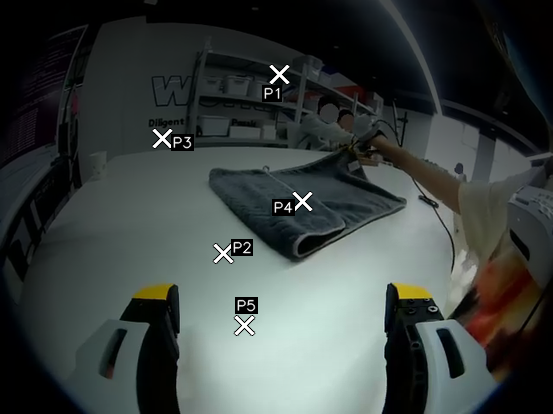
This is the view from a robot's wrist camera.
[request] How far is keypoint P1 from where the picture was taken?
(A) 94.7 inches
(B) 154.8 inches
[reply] A
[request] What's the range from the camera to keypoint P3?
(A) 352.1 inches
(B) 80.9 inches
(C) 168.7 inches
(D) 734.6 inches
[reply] B
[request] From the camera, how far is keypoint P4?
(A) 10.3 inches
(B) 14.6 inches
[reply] B
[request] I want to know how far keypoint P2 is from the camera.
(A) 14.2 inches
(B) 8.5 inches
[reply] B
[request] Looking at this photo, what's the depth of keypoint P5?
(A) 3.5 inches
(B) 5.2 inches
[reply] B
